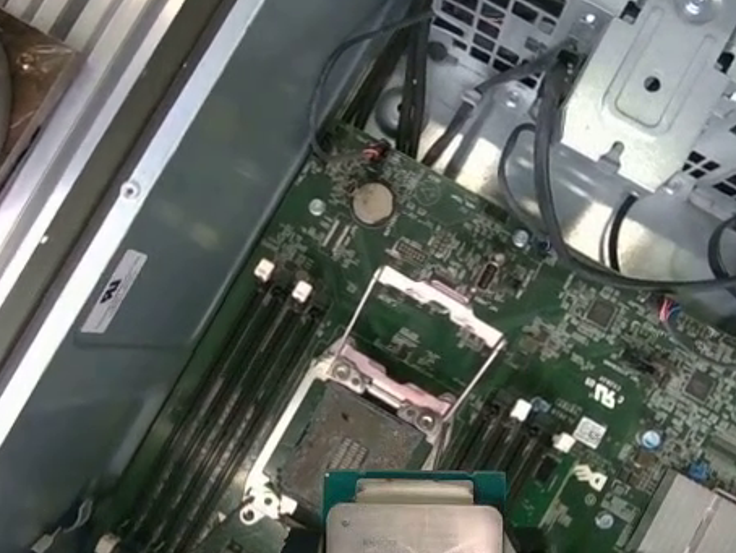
Is point column 663, row 206 nearer to the point the photo was taken from than point column 102, row 214? Yes or no?
=> No.
Compute the depth of the spot located at column 428, row 336 in camera coordinates. Report lengths in cm. Just the number.
=> 31.2
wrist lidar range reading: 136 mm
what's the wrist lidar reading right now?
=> The wrist lidar reads 136 mm.
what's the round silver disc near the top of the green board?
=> a coin cell battery
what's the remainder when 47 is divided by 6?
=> The remainder is 5.
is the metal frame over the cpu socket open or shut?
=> It's open, with the socket exposed.
At what distance from the camera does point column 93, row 20 appear in cm? Just the number.
=> 36.0
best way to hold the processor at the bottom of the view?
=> by its edges, keep off the contacts
